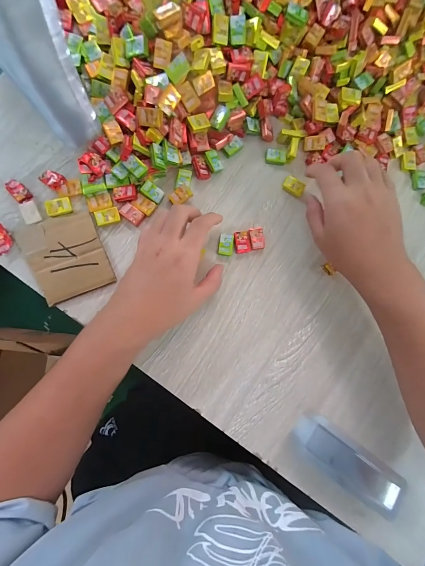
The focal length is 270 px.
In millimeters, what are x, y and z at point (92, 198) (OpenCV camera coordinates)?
(-138, -98, 309)

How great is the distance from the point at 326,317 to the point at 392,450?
0.18m

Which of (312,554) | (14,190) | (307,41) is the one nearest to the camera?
(312,554)

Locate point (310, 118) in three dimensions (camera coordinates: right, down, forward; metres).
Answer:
(0.125, -0.212, 0.345)

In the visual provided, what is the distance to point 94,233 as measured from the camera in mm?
310

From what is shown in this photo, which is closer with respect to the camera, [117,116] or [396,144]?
[117,116]

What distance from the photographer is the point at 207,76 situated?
30.3cm

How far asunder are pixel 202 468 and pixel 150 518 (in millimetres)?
145

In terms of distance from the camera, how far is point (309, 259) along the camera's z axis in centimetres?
34.6

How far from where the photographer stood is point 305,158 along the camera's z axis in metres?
0.36

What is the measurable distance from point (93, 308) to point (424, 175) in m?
0.47

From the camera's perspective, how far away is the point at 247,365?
1.051 ft

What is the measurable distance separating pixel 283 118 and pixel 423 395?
1.179 feet

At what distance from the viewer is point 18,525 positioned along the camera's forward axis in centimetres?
24.1

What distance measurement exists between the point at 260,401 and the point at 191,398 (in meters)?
0.08

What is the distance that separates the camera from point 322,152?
354 mm

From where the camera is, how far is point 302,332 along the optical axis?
333 mm

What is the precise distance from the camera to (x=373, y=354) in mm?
343

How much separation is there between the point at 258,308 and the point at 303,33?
34.2 centimetres

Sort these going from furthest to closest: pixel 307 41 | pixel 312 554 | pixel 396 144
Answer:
pixel 396 144, pixel 307 41, pixel 312 554

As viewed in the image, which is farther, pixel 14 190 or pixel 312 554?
pixel 14 190

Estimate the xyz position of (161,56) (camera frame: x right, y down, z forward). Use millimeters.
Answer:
(-54, -243, 288)

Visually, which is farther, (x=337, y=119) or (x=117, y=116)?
(x=337, y=119)
